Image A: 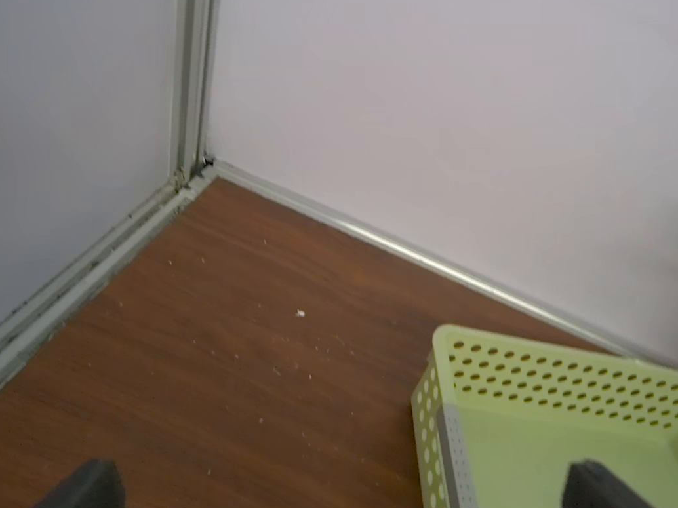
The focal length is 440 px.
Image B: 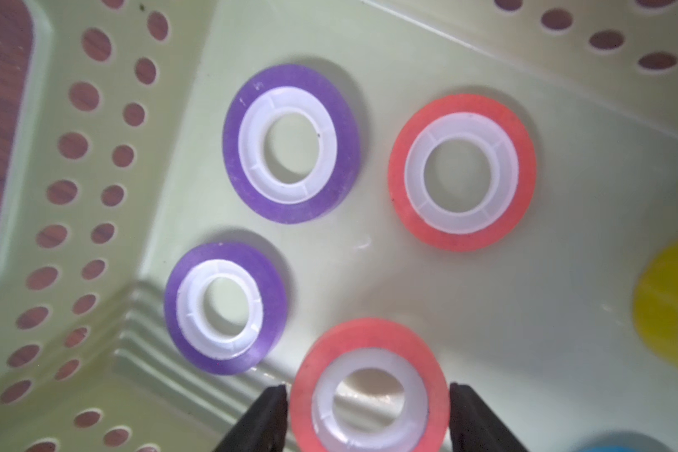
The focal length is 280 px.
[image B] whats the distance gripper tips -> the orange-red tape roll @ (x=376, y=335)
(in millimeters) 23
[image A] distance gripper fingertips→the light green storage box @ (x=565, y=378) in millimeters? 367
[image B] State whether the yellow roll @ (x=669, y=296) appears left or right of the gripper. right
